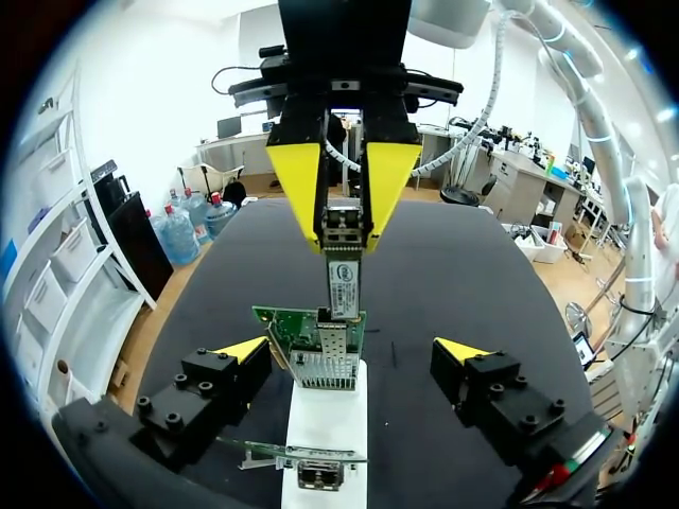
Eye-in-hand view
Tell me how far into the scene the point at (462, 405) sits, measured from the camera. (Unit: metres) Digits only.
0.07
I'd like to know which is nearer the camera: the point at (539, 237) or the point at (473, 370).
point at (473, 370)
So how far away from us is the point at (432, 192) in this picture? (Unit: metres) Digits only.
2.55
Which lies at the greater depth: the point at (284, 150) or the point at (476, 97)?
point at (476, 97)
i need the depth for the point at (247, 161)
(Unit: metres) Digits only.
2.72
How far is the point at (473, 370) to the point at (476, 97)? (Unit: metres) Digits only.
3.14
